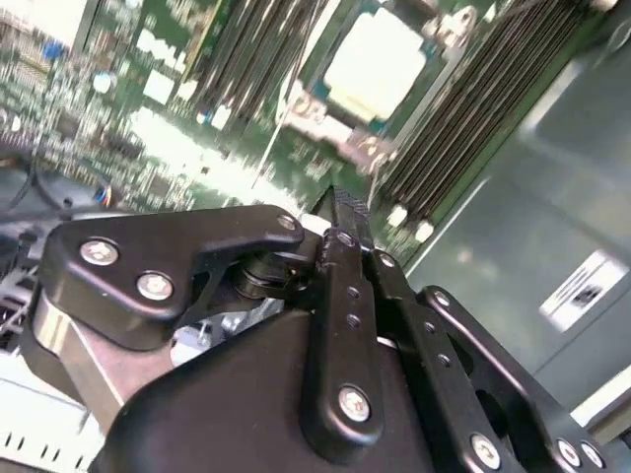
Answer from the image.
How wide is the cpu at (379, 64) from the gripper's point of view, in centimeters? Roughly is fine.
4 cm.

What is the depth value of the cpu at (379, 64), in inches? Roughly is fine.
8 in.

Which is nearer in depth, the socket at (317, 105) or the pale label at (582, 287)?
The pale label.

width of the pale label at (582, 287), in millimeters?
14 mm.

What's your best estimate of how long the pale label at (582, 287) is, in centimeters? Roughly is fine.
3 cm.

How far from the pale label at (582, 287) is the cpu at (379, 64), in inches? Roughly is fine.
6 in.

